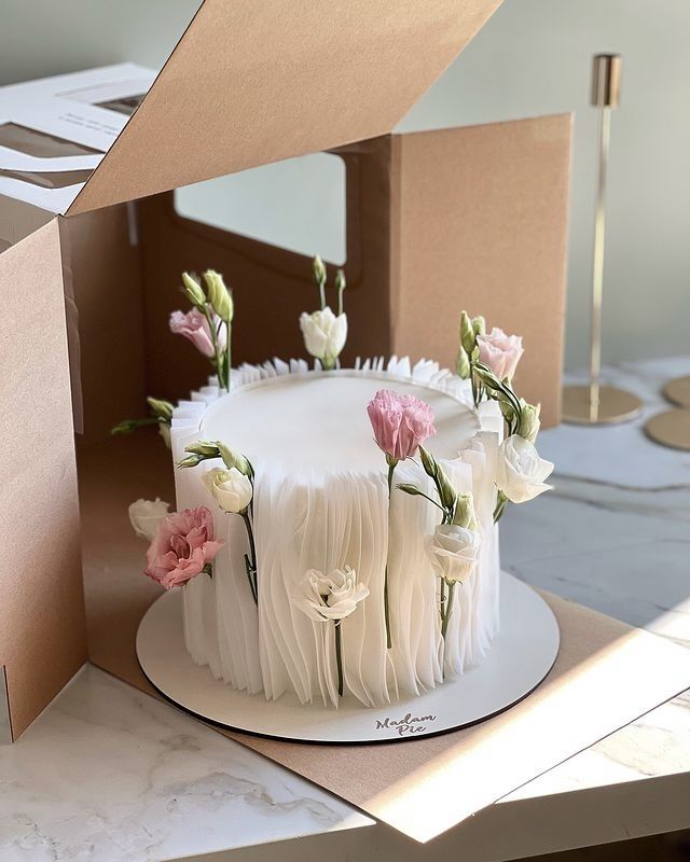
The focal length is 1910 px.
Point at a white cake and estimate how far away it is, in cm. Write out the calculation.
Pixel: (336, 533)
Endpoints: (327, 372), (349, 695)
Apparent span = √((349 − 327)² + (695 − 372)²) = 324 px
Physical span ≈ 19.5 cm
Depth = focal length × physical span / apparent span = 1910 × 19.5 / 324 = 115.0 cm
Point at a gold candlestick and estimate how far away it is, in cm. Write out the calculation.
Pixel: (595, 393)
Endpoints: (595, 422), (605, 54)
Apparent span = √((605 − 595)² + (422 − 54)²) = 368 px
Physical span ≈ 30.7 cm
Depth = focal length × physical span / apparent span = 1910 × 30.7 / 368 = 159.3 cm
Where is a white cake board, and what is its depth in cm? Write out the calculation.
Pixel: (354, 718)
Endpoints: (160, 689), (551, 666)
Apparent span = √((551 − 160)² + (689 − 666)²) = 392 px
Physical span ≈ 24.0 cm
Depth = focal length × physical span / apparent span = 1910 × 24.0 / 392 = 116.9 cm
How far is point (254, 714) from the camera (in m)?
1.15
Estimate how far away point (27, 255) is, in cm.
109.0
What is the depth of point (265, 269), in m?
1.48
